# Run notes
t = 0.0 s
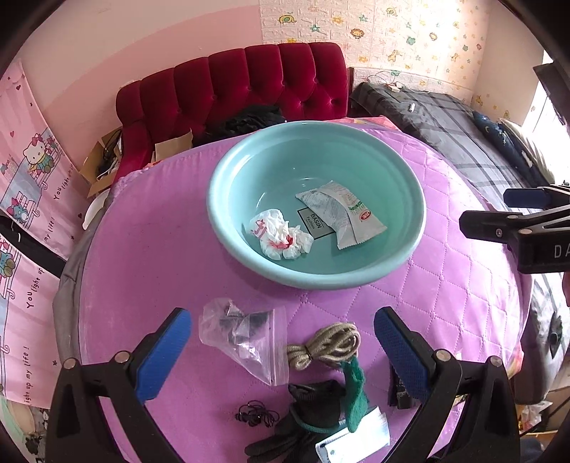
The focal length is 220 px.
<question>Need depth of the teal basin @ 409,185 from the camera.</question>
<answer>~9.6 in</answer>
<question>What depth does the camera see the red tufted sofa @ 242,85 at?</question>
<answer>~33.6 in</answer>
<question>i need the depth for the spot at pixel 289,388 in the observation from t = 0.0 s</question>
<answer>~7.3 in</answer>
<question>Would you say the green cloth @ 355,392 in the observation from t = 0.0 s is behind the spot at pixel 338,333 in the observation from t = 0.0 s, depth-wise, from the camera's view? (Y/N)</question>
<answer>N</answer>
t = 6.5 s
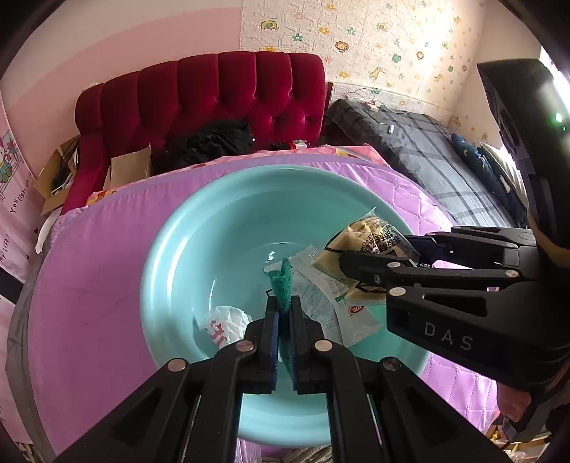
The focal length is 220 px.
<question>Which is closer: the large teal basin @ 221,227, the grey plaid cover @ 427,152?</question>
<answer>The large teal basin</answer>
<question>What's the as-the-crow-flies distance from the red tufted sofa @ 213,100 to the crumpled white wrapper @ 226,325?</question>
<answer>~38.0 in</answer>
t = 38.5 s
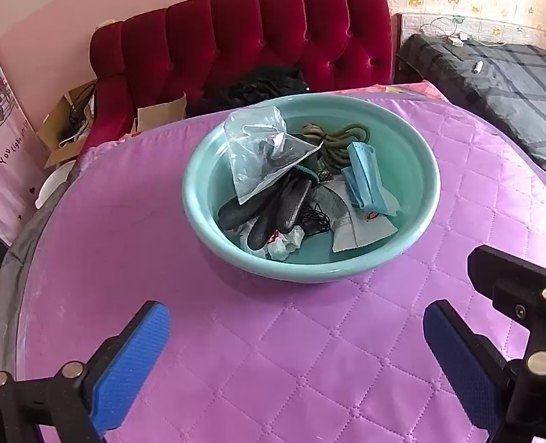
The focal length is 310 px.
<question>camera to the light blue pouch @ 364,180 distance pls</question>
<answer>~12.6 in</answer>
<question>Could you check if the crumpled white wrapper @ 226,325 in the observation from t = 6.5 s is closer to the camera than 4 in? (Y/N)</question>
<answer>N</answer>
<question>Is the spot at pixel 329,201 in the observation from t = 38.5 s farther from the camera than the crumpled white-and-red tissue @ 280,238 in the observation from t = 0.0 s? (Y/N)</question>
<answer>Y</answer>
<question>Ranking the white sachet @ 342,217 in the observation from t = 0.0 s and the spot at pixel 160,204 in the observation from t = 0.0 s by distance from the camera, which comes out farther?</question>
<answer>The spot at pixel 160,204 in the observation from t = 0.0 s</answer>
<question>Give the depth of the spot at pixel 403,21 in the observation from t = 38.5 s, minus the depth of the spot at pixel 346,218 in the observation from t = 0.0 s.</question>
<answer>32.9 in</answer>
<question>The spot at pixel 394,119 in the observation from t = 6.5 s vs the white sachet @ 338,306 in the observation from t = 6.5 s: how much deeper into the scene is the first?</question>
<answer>~34.0 in</answer>
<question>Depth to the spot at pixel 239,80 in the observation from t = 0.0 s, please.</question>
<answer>~32.7 in</answer>
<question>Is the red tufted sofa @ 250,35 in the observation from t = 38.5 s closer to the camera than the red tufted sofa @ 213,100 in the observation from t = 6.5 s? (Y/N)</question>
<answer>N</answer>
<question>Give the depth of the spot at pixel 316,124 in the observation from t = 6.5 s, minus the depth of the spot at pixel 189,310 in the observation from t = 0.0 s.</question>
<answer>30.3 in</answer>
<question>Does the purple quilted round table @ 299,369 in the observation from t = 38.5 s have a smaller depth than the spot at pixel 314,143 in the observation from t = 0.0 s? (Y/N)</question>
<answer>Y</answer>
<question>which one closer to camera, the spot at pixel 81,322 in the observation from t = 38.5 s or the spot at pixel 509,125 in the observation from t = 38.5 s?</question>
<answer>The spot at pixel 81,322 in the observation from t = 38.5 s</answer>
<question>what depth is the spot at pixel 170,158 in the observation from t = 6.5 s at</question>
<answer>~28.9 in</answer>
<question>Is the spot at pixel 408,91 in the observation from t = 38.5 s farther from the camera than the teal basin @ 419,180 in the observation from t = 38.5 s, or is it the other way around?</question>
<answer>The spot at pixel 408,91 in the observation from t = 38.5 s</answer>
